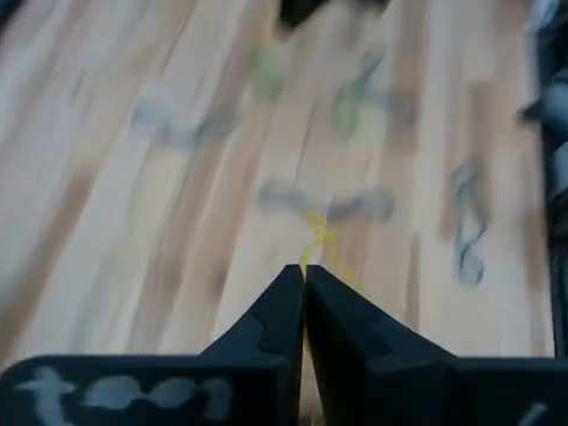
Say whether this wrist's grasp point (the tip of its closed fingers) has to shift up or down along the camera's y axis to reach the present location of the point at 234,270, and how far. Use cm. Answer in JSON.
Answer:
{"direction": "down", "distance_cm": 3.8}

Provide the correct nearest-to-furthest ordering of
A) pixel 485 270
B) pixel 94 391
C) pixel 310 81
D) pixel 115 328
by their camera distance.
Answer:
pixel 94 391 → pixel 115 328 → pixel 485 270 → pixel 310 81

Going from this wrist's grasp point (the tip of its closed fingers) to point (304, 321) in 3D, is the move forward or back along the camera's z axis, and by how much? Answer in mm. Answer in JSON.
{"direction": "back", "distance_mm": 28}

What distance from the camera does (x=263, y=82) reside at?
1.621 ft

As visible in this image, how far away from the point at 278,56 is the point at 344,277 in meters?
0.31

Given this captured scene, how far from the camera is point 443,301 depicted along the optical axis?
386 mm

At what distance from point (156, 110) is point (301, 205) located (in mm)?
215

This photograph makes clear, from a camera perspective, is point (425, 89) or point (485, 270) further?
point (425, 89)

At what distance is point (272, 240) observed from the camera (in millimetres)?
403

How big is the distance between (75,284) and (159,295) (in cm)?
8.5

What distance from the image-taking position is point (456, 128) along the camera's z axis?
0.48 meters

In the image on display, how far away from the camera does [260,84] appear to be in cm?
49.2

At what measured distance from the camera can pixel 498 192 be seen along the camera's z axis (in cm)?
44.4

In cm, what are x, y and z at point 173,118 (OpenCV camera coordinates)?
(-13.5, -11.4, 46.3)

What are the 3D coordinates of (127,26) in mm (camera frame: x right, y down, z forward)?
(-218, -259, 524)

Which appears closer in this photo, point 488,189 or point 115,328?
point 115,328

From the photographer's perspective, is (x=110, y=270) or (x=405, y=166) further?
(x=405, y=166)

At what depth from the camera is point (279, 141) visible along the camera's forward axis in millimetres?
456

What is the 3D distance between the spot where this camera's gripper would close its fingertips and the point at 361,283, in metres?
0.29

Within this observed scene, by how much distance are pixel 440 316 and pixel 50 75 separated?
1.784 ft

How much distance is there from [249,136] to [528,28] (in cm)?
44.6

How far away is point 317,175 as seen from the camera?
0.44 m

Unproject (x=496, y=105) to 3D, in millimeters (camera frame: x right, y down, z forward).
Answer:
(272, -137, 498)

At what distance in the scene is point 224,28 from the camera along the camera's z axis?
531 millimetres

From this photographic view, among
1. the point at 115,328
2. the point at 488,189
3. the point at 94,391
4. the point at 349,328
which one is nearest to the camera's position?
the point at 94,391

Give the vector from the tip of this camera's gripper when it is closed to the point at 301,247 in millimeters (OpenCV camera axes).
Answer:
(11, 16, 292)

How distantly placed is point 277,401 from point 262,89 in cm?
48.5
